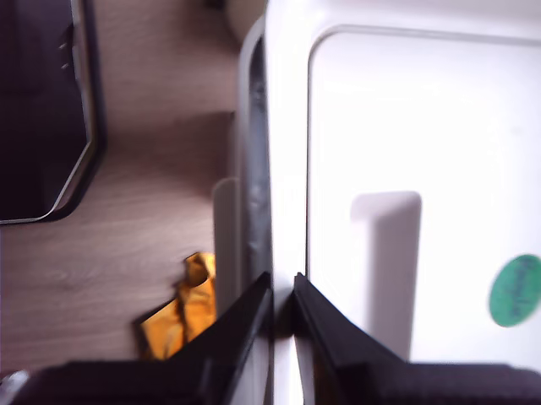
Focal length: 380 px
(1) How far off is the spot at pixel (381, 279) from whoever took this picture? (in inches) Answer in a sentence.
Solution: The z-distance from the camera to the spot at pixel (381, 279) is 7.7 in.
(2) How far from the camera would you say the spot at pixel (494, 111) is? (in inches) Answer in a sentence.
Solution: The spot at pixel (494, 111) sits 7.3 in from the camera.
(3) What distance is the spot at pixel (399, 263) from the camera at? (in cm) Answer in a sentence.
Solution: In this image, the depth of the spot at pixel (399, 263) is roughly 19.3 cm.
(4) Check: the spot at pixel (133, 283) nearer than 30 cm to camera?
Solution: No
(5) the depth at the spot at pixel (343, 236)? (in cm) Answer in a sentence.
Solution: From where the picture was taken, the spot at pixel (343, 236) is about 18.3 cm away.
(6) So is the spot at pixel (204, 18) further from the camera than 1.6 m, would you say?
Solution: No
